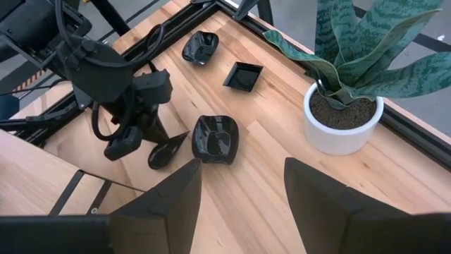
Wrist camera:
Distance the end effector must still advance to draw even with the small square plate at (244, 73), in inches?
15

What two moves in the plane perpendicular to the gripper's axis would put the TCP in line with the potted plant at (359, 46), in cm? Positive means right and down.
(13, -5)

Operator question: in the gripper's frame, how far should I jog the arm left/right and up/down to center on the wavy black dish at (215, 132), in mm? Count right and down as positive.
(-25, 86)

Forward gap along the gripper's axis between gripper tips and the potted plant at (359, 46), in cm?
16

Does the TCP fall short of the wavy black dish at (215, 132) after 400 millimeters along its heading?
no

